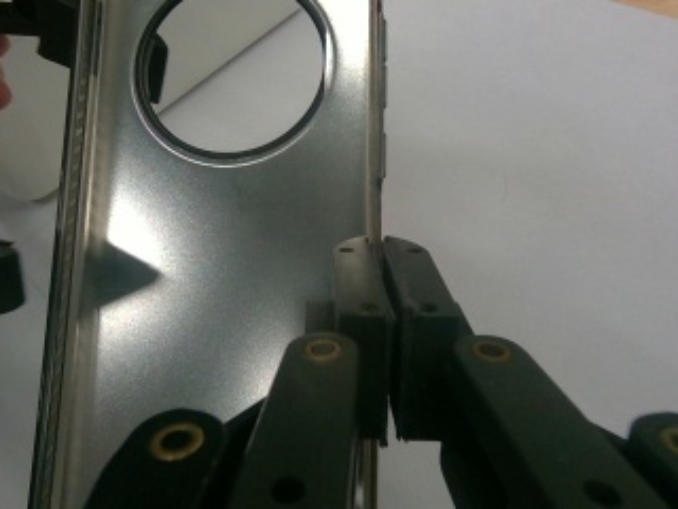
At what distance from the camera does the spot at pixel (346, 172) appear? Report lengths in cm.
11
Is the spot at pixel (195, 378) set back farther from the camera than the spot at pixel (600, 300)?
No.
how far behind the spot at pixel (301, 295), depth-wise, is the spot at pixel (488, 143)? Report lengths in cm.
17
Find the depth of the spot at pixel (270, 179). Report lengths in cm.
11
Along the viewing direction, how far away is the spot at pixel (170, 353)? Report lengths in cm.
10
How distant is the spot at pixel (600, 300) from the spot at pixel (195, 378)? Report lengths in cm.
19
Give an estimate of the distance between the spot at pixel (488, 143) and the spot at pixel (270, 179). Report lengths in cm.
20
